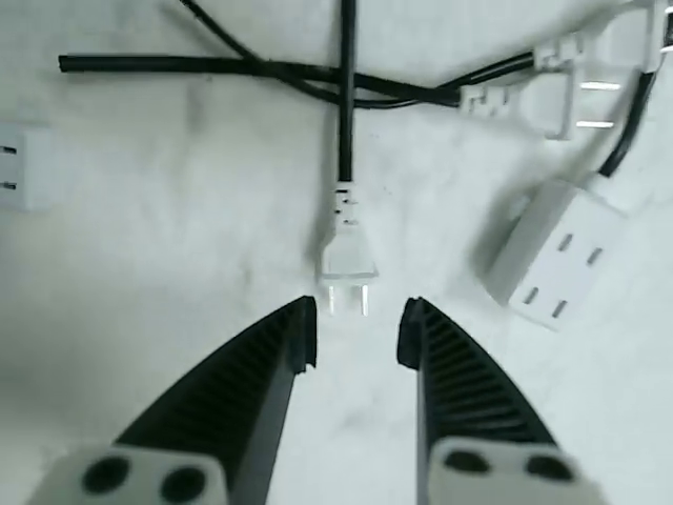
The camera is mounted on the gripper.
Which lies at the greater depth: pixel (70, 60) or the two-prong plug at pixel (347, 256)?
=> The two-prong plug at pixel (347, 256)
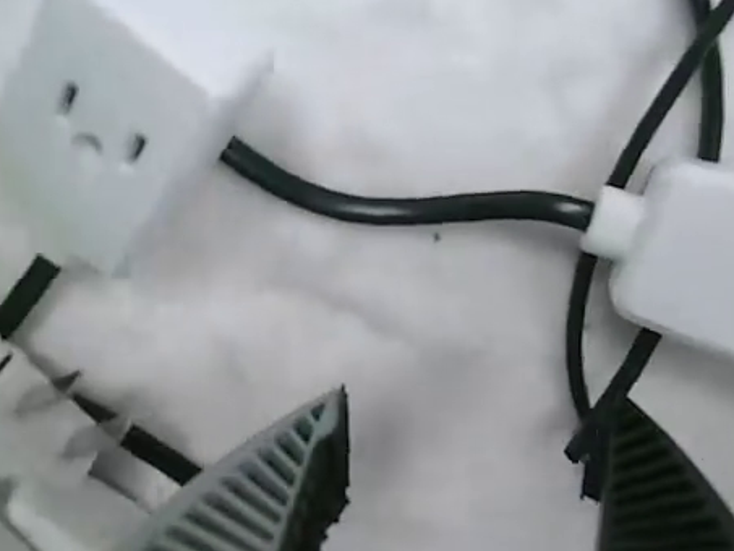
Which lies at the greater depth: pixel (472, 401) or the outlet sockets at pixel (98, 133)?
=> Pixel (472, 401)
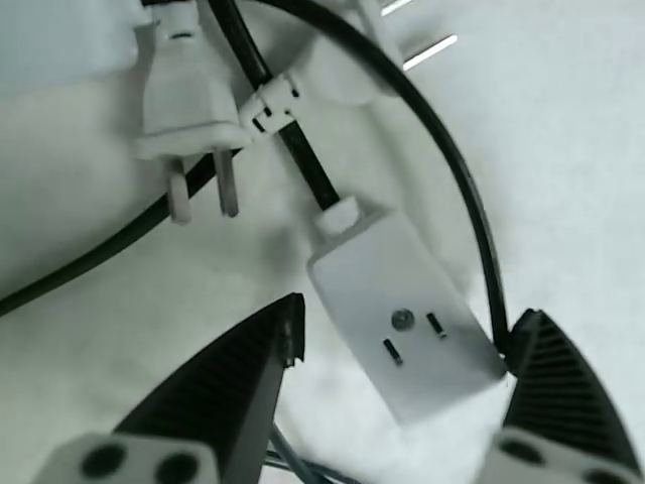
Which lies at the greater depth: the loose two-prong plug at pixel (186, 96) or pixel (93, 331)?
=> Pixel (93, 331)
